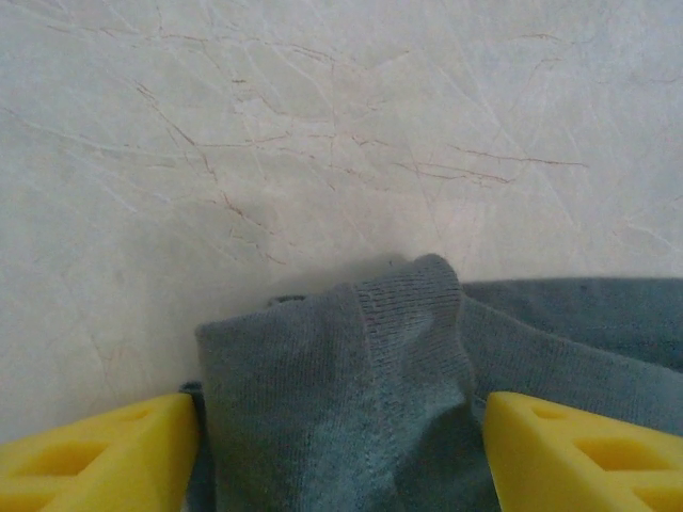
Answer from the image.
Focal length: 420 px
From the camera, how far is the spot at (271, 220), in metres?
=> 0.099 m.
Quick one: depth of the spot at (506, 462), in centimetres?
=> 8.3 cm.
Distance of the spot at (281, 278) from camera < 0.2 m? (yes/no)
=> Yes.
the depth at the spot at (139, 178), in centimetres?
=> 9.1 cm.
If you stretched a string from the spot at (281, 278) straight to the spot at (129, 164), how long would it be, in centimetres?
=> 4.2 cm.
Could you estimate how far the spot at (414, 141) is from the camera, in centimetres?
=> 10.9 cm.
